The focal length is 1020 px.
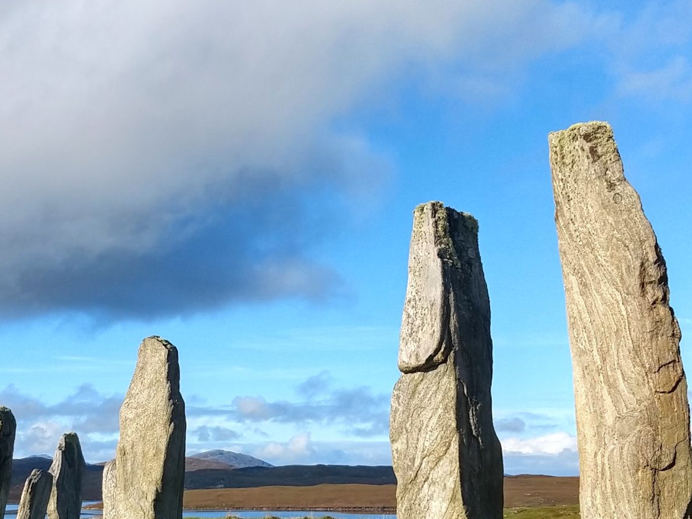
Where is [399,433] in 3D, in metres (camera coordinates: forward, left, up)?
(10.82, -0.56, -1.86)

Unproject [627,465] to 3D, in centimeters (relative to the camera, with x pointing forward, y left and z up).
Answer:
(782, -209, -156)

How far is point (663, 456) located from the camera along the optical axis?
7761mm

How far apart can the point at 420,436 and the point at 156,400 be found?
6.23m

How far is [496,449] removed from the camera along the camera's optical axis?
1092 centimetres

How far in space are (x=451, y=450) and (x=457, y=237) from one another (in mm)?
2486

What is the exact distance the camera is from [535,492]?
7745 centimetres

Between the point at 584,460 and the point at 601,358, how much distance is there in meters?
0.82

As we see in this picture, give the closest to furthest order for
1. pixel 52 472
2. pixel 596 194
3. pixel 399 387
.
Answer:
pixel 596 194
pixel 399 387
pixel 52 472

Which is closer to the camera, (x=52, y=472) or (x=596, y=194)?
(x=596, y=194)

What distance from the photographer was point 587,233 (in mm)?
8524

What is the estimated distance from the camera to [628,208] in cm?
844

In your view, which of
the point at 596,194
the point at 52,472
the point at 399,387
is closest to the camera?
the point at 596,194

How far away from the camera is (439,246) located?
11.1m

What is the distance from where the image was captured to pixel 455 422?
10311mm

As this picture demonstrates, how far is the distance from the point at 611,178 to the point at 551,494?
69232 mm

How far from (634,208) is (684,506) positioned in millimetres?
2341

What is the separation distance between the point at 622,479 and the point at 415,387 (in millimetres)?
3256

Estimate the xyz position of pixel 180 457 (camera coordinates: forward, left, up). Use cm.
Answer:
(1537, 255, -307)

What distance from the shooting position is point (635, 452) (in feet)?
25.6

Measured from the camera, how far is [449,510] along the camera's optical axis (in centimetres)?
1006
